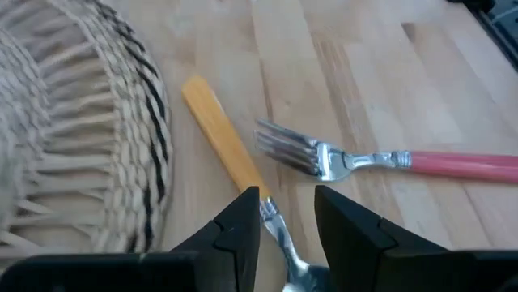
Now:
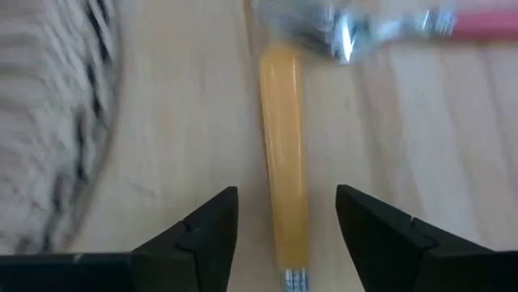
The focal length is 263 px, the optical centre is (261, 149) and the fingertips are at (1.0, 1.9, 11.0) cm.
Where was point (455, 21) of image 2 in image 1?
[413, 158]
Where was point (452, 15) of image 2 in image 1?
[409, 153]
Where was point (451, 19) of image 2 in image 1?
[409, 156]
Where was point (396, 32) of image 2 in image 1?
[368, 160]
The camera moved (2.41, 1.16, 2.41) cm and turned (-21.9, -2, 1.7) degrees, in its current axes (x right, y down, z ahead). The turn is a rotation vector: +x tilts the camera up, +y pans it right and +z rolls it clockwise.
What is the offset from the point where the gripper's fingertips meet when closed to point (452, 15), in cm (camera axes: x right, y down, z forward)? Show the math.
Same point in image 1: (409, 153)
Lens distortion: too large to triangulate
Depth by eye ≈ 12.6 cm
Right of the camera ≈ 9.3 cm
Down from the camera ≈ -6.5 cm
From the fingertips = (right, down, depth) − fingertips = (9.3, -6.5, 12.6) − (1.0, 1.9, 11.0) = (8.3, -8.4, 1.6) cm
Would closing now pinch that exact spot? no
